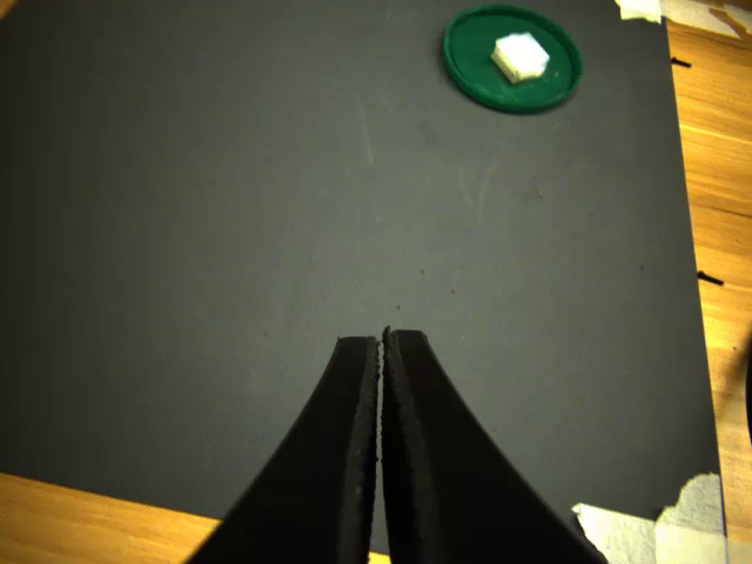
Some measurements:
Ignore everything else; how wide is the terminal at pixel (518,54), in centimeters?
roughly 2.9 centimeters
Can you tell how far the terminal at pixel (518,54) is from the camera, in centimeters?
roughly 42.6 centimeters
